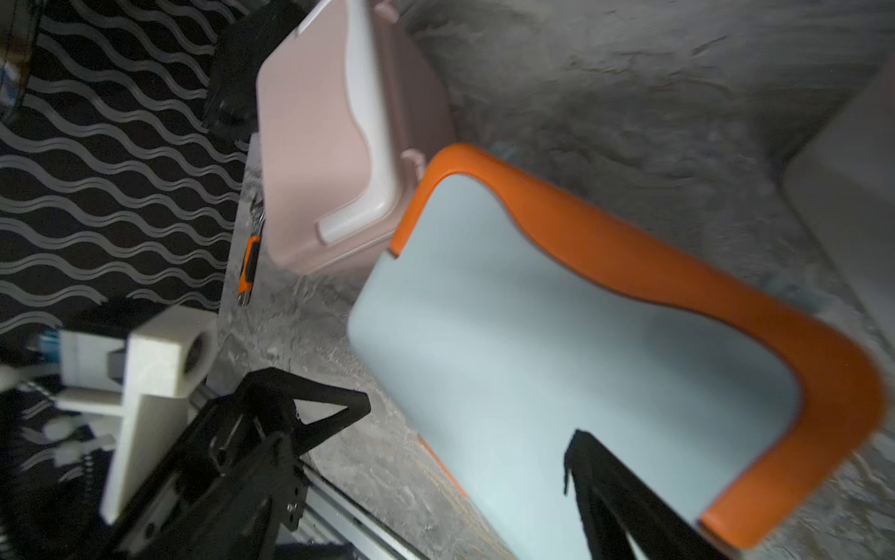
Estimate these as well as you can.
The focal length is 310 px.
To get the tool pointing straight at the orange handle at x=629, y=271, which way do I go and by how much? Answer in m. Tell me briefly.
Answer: The move is 0.089 meters to the right and 0.024 meters up.
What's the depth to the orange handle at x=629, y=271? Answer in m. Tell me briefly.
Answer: Depth: 0.144 meters.
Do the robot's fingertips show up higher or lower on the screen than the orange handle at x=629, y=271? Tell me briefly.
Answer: In the image, the robot's fingertips appear lower than the orange handle at x=629, y=271.
